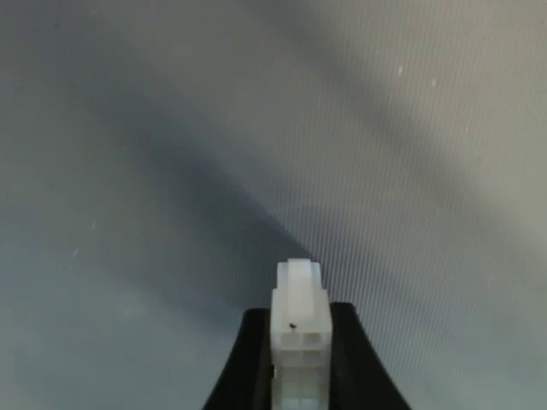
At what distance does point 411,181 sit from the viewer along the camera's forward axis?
112 mm

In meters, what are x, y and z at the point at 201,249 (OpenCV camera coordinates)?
(-0.017, 0.010, 0.120)

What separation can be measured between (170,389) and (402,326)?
0.204 ft

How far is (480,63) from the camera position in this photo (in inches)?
4.01

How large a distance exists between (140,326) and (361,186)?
2.53 inches

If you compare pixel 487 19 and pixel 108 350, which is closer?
pixel 487 19

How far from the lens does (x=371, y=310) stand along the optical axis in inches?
4.97

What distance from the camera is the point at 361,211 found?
115 mm

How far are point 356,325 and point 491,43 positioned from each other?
0.060m

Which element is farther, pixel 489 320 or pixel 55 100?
pixel 489 320

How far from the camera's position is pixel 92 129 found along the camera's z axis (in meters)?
0.108

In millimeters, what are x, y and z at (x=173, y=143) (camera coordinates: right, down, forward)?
(-21, -13, 109)

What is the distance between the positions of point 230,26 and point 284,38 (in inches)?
0.41

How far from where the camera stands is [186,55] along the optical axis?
10.2cm

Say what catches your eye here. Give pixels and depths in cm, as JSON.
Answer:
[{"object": "white terminal", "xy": [300, 337], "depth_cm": 9.7}]

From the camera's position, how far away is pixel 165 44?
0.101 m

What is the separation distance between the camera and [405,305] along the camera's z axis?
0.412 feet
